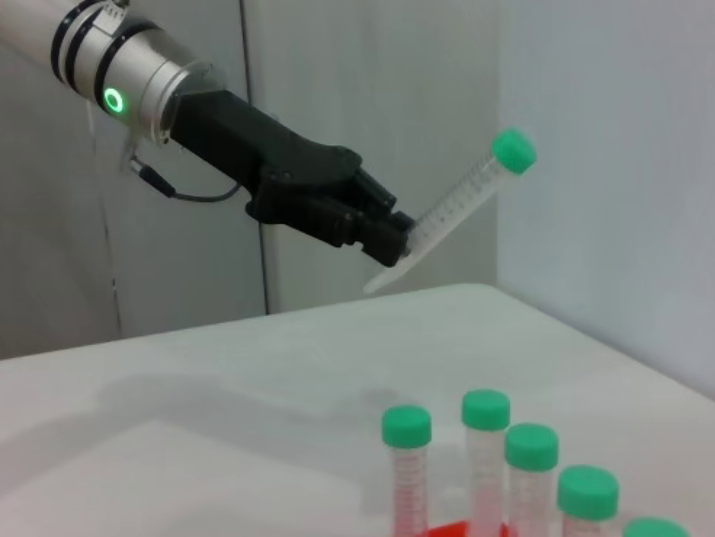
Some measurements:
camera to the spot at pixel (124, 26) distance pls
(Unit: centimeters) 51
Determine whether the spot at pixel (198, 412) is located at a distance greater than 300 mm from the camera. Yep
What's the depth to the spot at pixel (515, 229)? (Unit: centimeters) 91
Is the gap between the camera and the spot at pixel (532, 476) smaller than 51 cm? Yep
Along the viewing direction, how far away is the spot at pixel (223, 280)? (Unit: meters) 2.31
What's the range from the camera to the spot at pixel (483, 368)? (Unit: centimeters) 74
